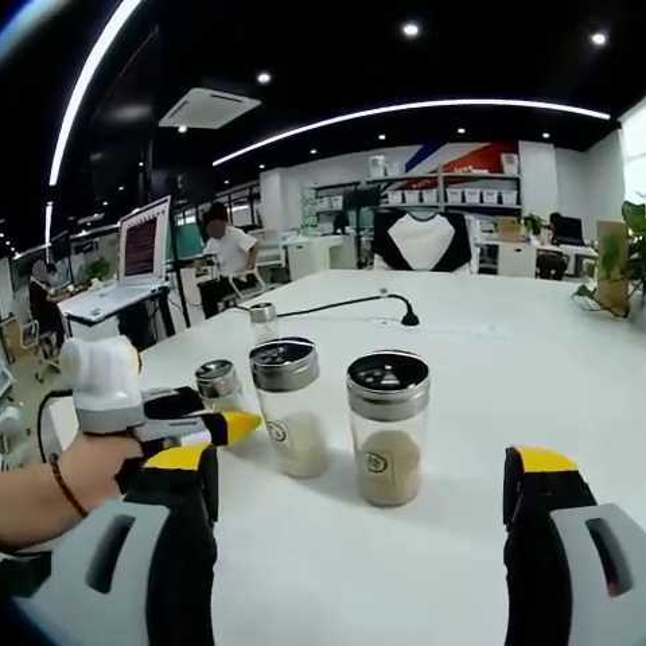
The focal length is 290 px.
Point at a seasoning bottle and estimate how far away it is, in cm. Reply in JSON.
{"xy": [388, 380], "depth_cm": 16.6}
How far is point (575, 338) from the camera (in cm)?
44.4
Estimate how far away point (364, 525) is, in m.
0.180
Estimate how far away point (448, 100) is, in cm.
262.0
